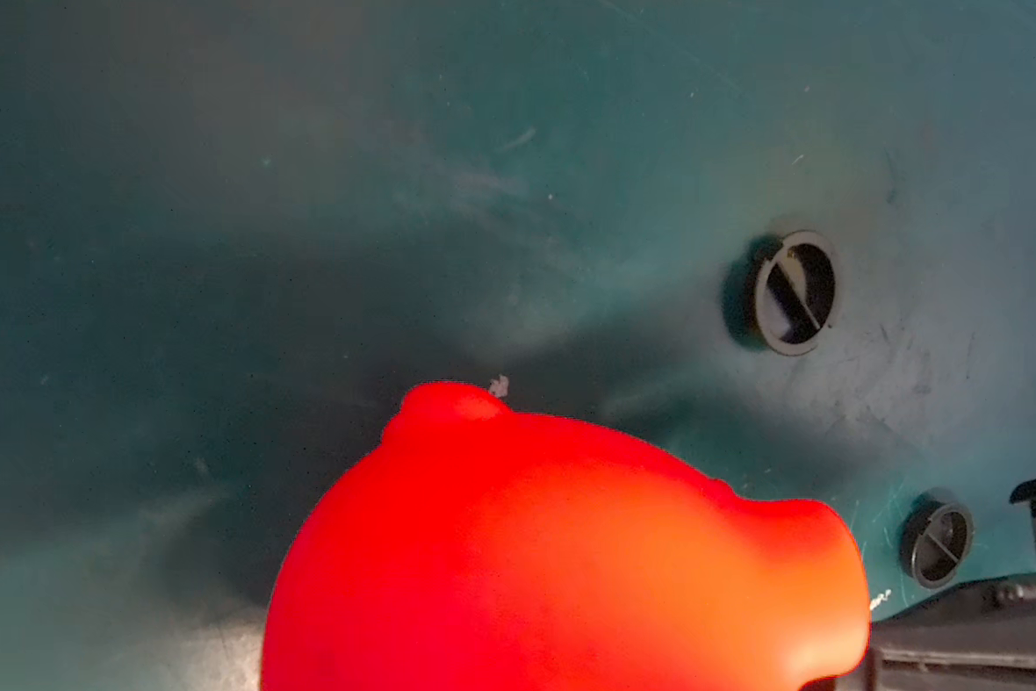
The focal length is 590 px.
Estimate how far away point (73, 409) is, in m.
0.125
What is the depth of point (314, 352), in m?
0.140
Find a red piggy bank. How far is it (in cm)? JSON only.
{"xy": [551, 629], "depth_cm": 8.7}
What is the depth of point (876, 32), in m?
0.178
